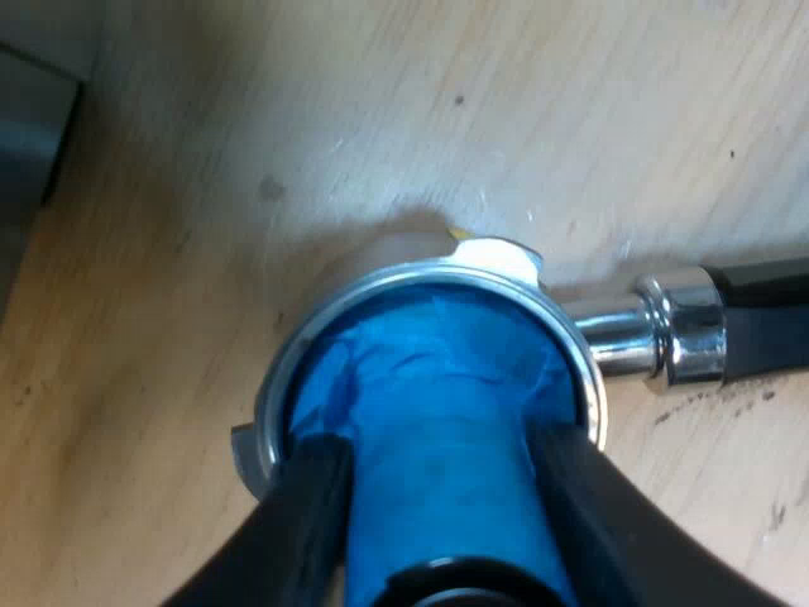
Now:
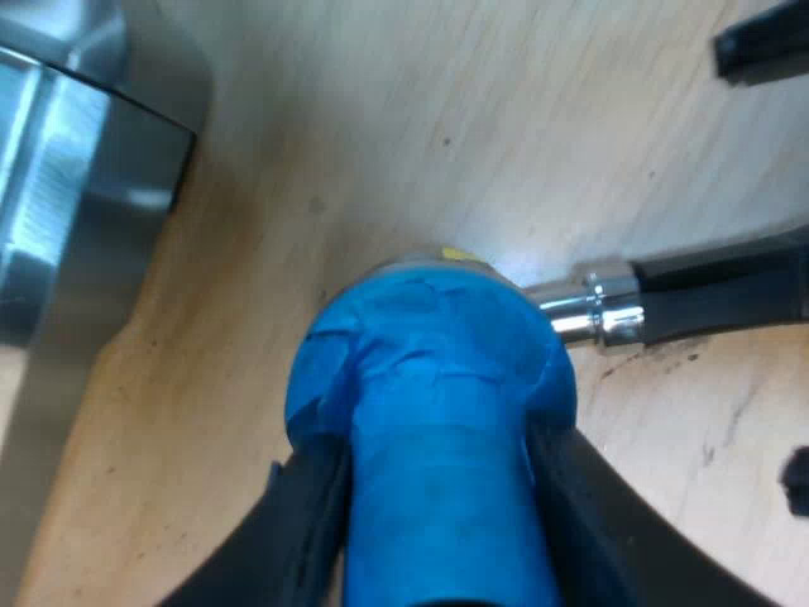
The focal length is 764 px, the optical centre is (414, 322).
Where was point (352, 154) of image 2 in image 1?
[322, 115]
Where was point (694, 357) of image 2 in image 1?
[770, 395]
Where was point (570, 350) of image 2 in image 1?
[615, 384]
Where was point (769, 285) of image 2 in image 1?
out of view
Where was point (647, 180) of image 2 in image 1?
[727, 160]
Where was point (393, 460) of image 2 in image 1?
moved
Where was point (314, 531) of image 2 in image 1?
on the gripper
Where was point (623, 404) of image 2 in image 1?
[679, 455]
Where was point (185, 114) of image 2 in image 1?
[64, 46]
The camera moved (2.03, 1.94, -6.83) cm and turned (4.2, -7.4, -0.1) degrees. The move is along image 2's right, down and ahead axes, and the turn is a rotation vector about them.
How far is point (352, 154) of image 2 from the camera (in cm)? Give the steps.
Same point in image 1: (322, 115)
Lens distortion: small
With the camera's turn undone = (322, 115) rotated by (-4.2, 7.4, 0.1) degrees = (422, 175)
Shift in x = 422 - 352 = 70 px
Pixels from centre = 422 - 414 = 8 px
Depth = (focal length · move right - pixels from centre · move ahead) / shift = (764 · 2.03 - 8 · (-6.83)) / 70 = (1550.92 - (-54.64)) / 70 = 1605.56 / 70 = 22.9 cm
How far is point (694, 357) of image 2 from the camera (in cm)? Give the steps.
Same point in image 1: (770, 395)
Lens distortion: small
With the camera's turn undone = (770, 395) rotated by (-4.2, 7.4, 0.1) degrees = (903, 460)
Shift in x = 903 - 694 = 209 px
Pixels from centre = 903 - 414 = 489 px
Depth = (focal length · move right - pixels from centre · move ahead) / shift = (764 · 2.03 - 489 · (-6.83)) / 209 = (1550.92 - (-3339.87)) / 209 = 4890.79 / 209 = 23.4 cm
